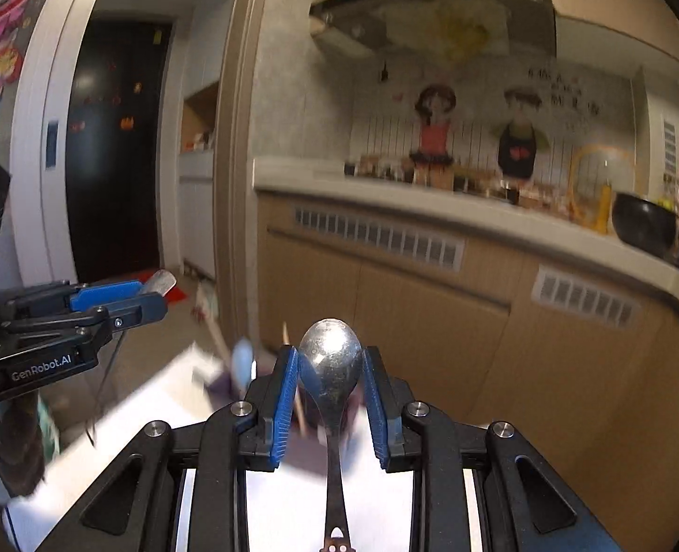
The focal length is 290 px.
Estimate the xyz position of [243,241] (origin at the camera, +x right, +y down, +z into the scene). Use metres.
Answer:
(-0.377, -0.137, 1.091)

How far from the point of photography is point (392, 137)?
1267 mm

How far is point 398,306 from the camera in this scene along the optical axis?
0.799 meters

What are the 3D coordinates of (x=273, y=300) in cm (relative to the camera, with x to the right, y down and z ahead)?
(-26.9, 10.1, 117.0)

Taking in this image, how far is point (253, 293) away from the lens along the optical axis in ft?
3.969

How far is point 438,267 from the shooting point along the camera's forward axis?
2.292 feet

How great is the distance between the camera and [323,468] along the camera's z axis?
0.983ft

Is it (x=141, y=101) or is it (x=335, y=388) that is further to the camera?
(x=141, y=101)

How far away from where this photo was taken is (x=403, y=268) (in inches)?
30.10

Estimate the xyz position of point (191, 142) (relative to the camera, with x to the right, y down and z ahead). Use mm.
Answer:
(-1139, -1037, 1862)

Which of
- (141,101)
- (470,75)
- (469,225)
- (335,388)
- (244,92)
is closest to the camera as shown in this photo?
(335,388)

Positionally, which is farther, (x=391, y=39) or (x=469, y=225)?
(x=391, y=39)

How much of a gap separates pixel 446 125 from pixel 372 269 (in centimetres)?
78.9

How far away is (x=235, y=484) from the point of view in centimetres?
4.9

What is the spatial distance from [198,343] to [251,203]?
0.784 m

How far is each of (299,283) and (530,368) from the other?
802 mm

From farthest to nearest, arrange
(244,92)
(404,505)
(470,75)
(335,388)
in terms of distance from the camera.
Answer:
(470,75) > (244,92) > (404,505) > (335,388)

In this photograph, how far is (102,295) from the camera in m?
0.116

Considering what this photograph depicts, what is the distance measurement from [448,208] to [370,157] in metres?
0.873

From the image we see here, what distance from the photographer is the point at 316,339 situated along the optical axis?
0.128m

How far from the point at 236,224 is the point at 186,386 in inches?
28.77

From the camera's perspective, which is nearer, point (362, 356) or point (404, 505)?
point (362, 356)

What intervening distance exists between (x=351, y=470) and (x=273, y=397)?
0.334m
